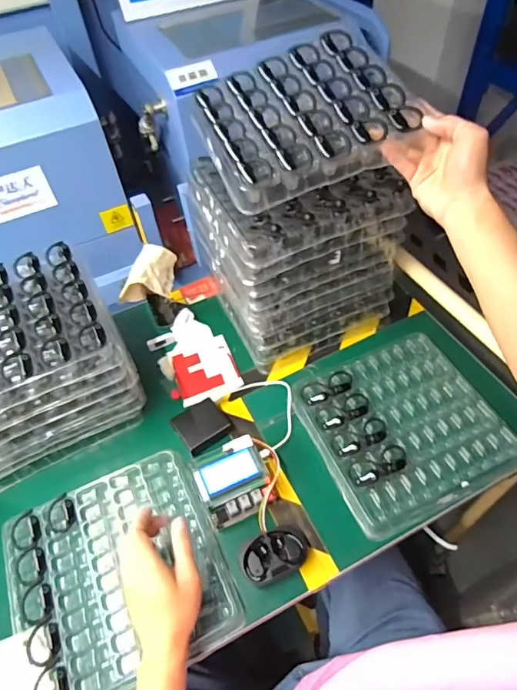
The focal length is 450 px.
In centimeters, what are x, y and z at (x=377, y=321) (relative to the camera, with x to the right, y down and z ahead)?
(21.3, -4.1, 79.7)

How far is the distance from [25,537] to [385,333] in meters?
0.640

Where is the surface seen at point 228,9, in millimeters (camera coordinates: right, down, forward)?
(-65, -722, 989)

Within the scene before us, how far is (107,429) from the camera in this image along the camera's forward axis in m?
0.691

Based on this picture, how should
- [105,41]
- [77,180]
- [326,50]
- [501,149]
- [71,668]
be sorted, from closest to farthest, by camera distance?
[71,668], [326,50], [77,180], [105,41], [501,149]

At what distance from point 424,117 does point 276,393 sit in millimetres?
430

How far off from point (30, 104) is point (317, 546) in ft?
2.675

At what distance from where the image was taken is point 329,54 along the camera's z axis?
2.044ft

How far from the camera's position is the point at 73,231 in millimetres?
861

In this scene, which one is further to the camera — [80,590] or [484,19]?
[484,19]

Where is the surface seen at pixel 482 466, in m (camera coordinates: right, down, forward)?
(0.315, 0.172, 0.621)

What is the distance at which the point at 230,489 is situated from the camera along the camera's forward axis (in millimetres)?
604

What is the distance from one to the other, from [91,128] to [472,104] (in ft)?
4.786

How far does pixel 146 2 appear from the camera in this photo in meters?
0.926

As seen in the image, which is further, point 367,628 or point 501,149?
point 501,149

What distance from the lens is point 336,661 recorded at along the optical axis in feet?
1.776

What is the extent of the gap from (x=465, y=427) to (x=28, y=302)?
0.663 metres

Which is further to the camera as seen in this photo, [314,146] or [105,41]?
[105,41]

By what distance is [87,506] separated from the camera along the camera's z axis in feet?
2.033

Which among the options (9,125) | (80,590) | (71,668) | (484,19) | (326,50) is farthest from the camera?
(484,19)

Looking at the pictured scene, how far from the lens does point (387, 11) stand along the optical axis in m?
1.705

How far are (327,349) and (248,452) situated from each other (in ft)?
0.822

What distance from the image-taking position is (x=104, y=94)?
1167 millimetres
